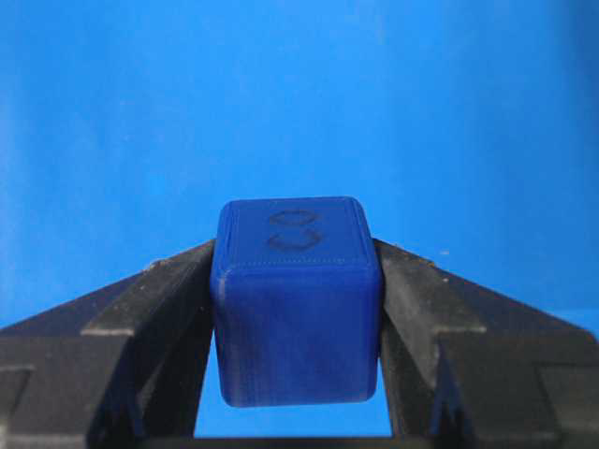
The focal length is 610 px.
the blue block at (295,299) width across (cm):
3.4
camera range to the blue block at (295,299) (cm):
12.2
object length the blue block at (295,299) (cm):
4.8
